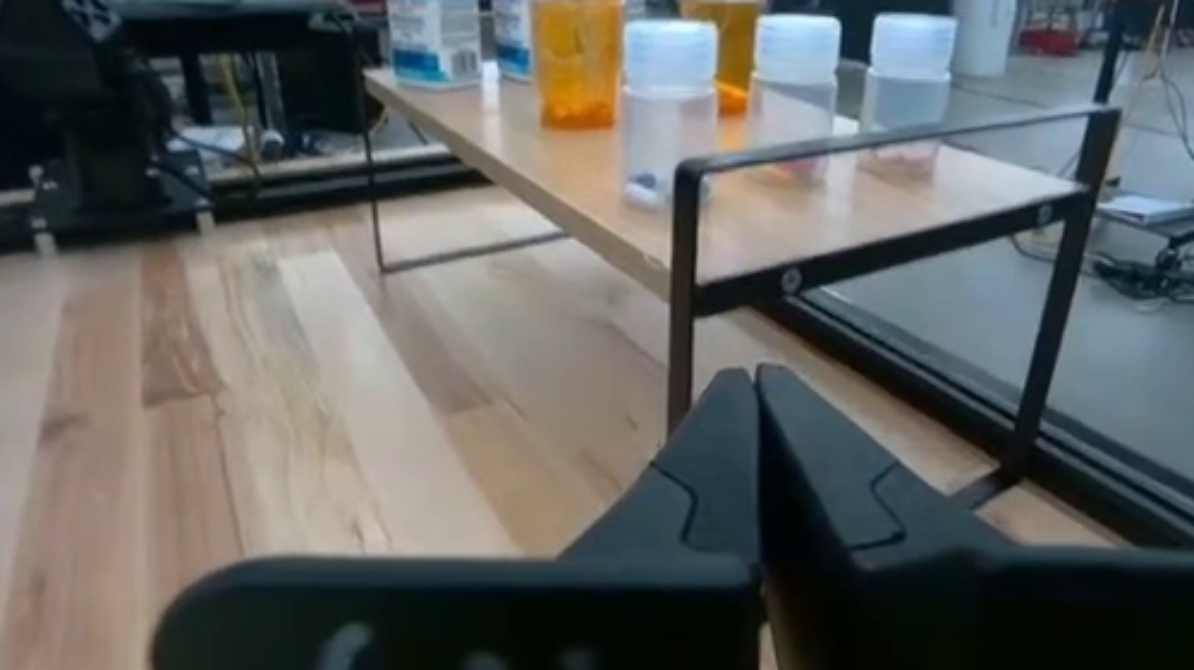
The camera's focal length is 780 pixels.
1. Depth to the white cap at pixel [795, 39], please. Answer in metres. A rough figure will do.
0.29 m
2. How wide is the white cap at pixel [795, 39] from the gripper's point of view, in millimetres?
31 mm
